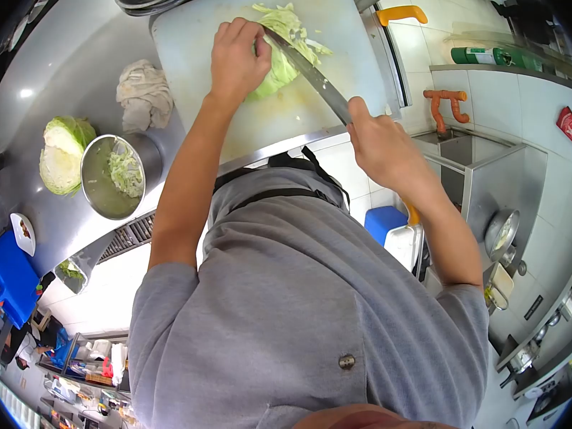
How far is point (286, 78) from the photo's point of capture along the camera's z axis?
0.945ft

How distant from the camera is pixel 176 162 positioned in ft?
0.88

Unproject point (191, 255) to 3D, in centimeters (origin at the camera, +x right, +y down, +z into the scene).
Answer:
(-13.1, 5.6, 27.9)

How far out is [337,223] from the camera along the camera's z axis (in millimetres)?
303

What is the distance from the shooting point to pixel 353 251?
238 millimetres

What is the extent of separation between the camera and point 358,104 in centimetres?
22.4

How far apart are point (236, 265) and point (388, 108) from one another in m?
0.44

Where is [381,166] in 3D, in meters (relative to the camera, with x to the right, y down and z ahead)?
(0.102, -0.052, 0.214)

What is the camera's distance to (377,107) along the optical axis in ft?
1.28

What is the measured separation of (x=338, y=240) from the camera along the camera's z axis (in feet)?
0.85

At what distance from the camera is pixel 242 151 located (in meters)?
0.37

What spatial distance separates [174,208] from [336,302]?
22.2 centimetres

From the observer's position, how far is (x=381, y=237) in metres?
1.32

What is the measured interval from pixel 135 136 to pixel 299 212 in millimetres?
361

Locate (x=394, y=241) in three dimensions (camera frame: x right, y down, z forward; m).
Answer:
(0.690, 0.168, 1.275)
